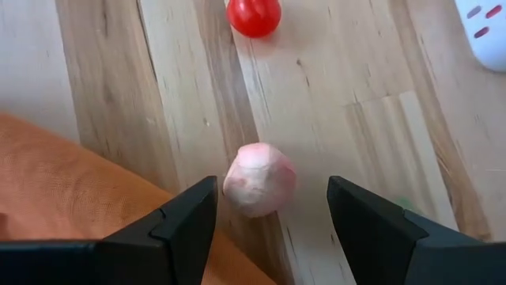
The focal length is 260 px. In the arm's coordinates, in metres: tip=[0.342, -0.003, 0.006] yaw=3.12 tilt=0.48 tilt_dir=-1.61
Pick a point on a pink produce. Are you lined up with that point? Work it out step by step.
Pink produce: pixel (260, 180)
Where the gripper would land: (278, 189)
Offset right in the image ~ -0.008 m
Offset up in the image ~ 0.004 m
Image right, in the arm's axes = (cos(yaw), sin(yaw)) = (cos(3.12), sin(3.12)) = (-1.000, 0.022)
Image up, in the arm's axes = (-sin(yaw), cos(yaw)) = (-0.022, -1.000)
Move = offset right * image right + offset up * image up = -0.008 * (-1.000, 0.022) + 0.004 * (-0.022, -1.000) = (0.008, -0.004) m
Target = tip + move = (0.342, -0.003) + (0.008, -0.004) = (0.350, -0.007) m
Length of the move = sqrt(0.008**2 + (-0.004)**2) = 0.009 m
Lined up (within 0.02 m)? 0.009 < 0.02, so yes
